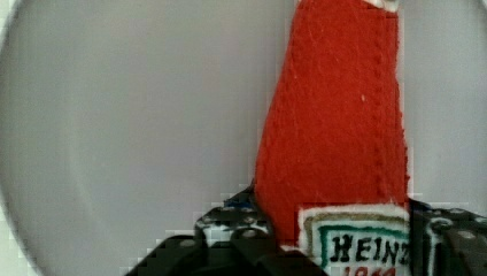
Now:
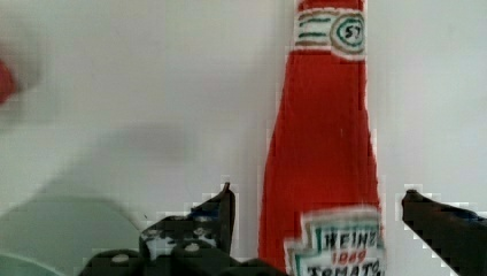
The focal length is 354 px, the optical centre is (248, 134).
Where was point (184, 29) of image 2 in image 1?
out of view
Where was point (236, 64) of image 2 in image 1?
out of view
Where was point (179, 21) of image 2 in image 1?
out of view
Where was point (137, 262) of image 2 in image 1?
on the gripper
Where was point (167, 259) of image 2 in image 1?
on the gripper
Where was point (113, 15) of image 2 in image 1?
out of view
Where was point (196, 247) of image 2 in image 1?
on the gripper
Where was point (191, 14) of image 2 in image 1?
out of view
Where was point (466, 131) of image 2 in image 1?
out of view
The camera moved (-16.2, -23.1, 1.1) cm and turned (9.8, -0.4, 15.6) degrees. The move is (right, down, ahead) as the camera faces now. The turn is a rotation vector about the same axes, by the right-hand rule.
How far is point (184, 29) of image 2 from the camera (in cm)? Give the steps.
In image 1: out of view, so can't triangulate
Depth ≈ 22.5 cm
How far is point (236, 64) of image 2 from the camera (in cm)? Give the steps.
In image 1: out of view, so can't triangulate
Depth ≈ 22.3 cm
